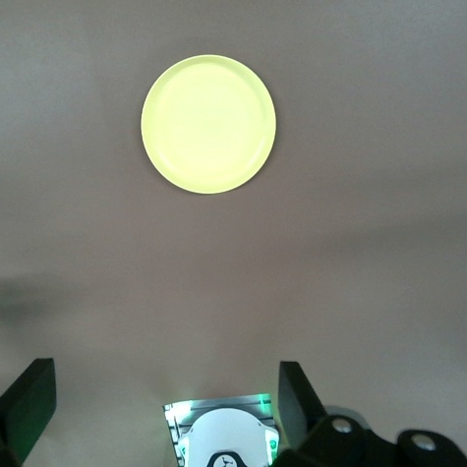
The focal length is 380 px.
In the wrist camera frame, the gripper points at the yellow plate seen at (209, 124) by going up.
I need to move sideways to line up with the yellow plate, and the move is 34 millimetres to the right.
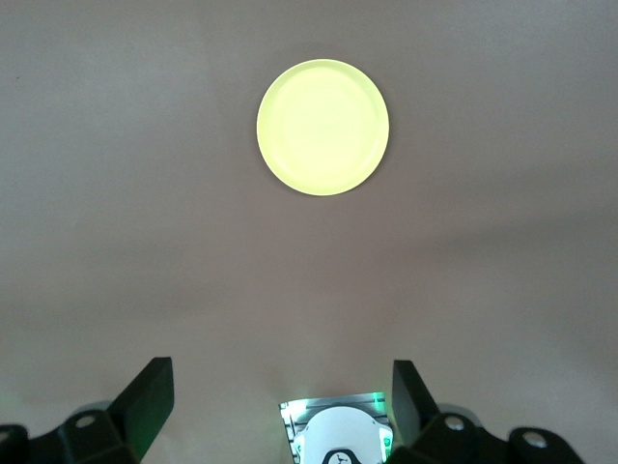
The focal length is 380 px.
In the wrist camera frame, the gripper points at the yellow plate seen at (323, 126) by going up.
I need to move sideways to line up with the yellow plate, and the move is 31 millimetres to the right.
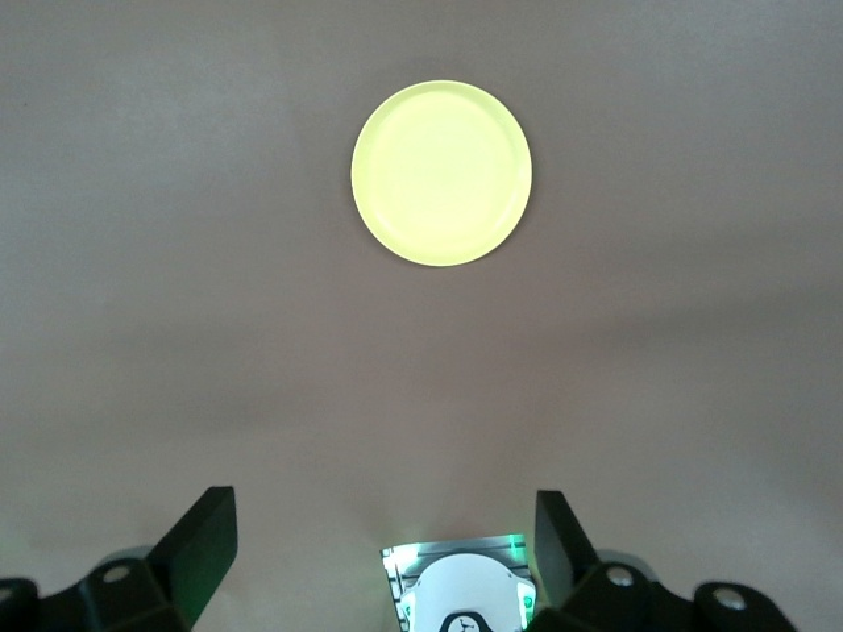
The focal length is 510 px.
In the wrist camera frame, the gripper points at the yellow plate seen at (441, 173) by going up.
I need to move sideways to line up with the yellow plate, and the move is 32 millimetres to the right.
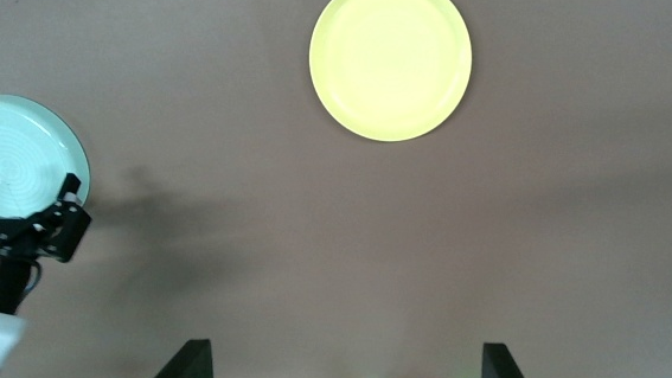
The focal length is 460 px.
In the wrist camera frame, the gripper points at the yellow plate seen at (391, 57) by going up.
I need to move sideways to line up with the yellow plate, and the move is 25 millimetres to the right.
